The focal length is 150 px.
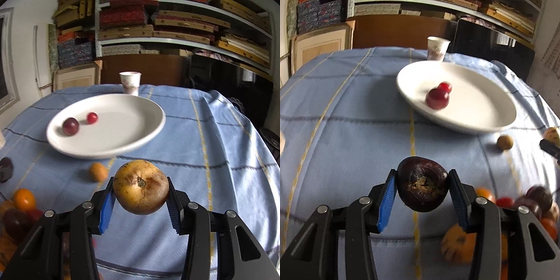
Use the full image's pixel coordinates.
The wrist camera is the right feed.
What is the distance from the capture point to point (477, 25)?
34.24 inches

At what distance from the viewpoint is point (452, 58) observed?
1.607 feet

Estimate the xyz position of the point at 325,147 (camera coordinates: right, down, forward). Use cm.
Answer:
(-13.4, 1.1, 17.4)

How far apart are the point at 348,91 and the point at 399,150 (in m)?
0.183

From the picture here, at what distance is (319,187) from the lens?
13.7 centimetres

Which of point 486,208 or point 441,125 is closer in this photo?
point 486,208

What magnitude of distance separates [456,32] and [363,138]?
1.213 meters

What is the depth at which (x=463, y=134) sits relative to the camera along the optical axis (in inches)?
8.90

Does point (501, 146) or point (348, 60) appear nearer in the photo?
point (501, 146)

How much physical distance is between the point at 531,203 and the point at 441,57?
18.25 inches

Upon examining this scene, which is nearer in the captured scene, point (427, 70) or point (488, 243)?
point (488, 243)

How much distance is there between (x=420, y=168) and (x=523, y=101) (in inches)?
16.66

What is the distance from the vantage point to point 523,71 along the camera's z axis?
1170mm

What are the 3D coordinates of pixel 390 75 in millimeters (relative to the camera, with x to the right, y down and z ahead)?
(-73, -160, 330)

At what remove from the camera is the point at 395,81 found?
31.0cm

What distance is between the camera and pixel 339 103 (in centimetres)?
23.7

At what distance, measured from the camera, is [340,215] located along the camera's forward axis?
66 mm

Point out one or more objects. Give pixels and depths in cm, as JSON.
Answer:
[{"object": "wrinkled dark purple fruit", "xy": [422, 187], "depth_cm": 10.4}]
